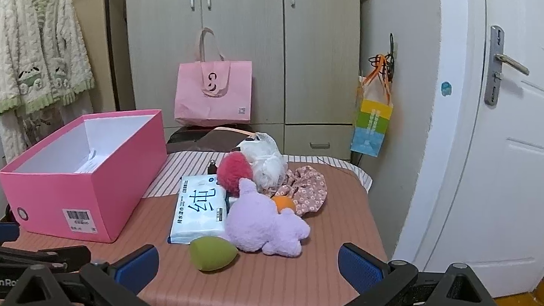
> If your gaze crosses the photo side to side and lands on the wet-wipe pack later than the orange ball, which edge is it heading toward, right or left?
left
> Splitting the picture with one vertical line so the orange ball and the wet-wipe pack land on different sides, which side gets the orange ball: right or left?
right
> For a loop over y counting down from height-1 in top-left-origin pixel coordinates, which is reached first, the orange ball or the green sponge egg located at 212,253?
the green sponge egg
